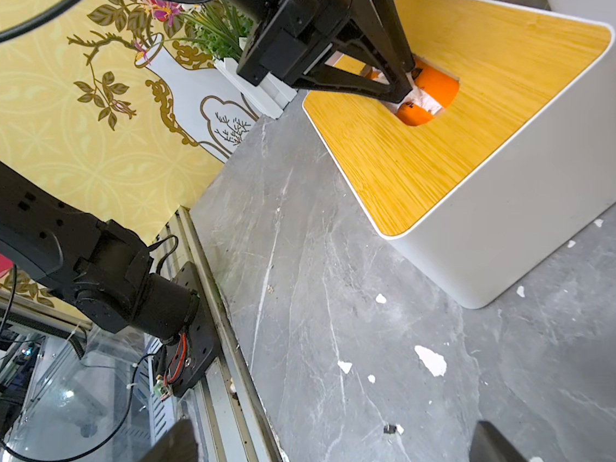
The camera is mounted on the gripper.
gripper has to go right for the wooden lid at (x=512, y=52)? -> Yes
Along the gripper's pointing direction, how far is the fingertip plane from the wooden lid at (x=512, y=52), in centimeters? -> Around 14.5 centimeters
